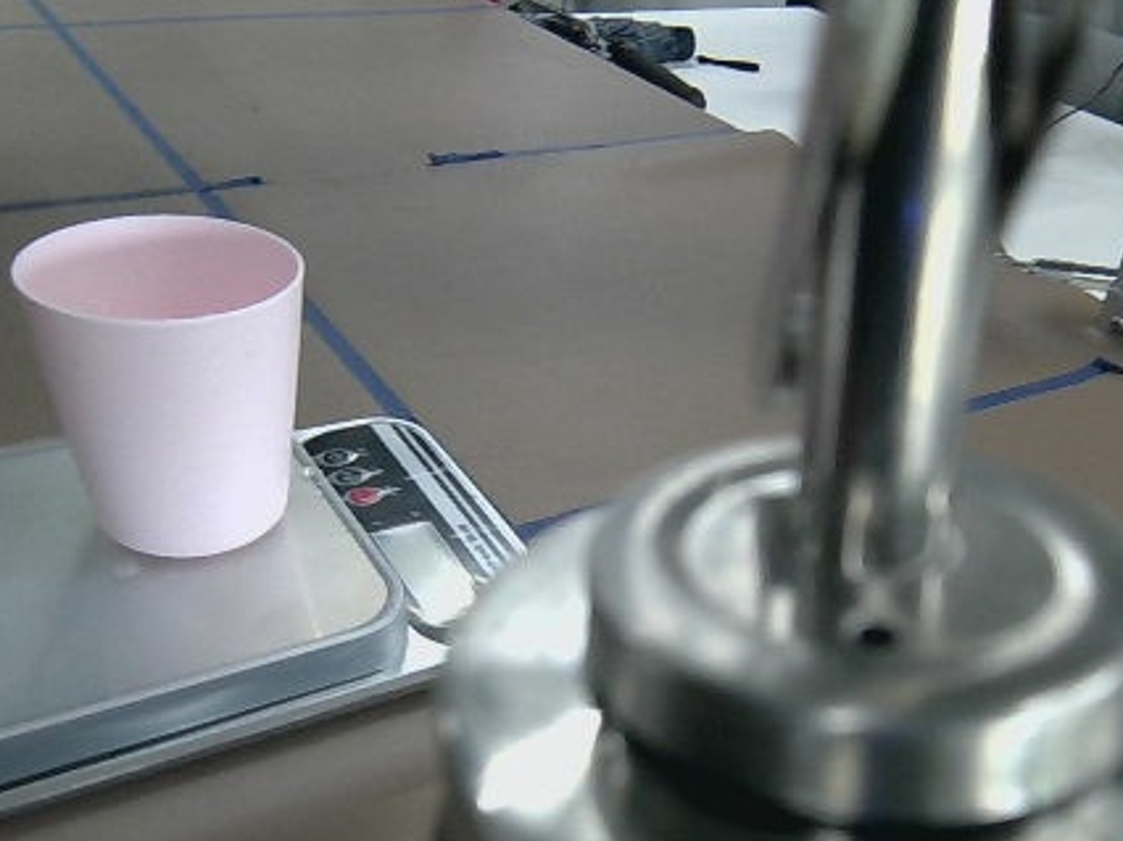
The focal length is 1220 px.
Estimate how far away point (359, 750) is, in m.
0.365
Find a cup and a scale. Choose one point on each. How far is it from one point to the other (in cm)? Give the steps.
Cup: pixel (133, 288), depth ≈ 37.3 cm
Scale: pixel (22, 663), depth ≈ 32.9 cm
Gap across the image ≈ 11.2 cm
Depth gap = 37.3 − 32.9 = 4.4 cm
Straight-line distance = √(gap across the image² + depth gap²) = √(11.2² + 4.4²) = 12.0 cm
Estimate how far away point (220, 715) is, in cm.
33.7
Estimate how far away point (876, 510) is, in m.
0.138
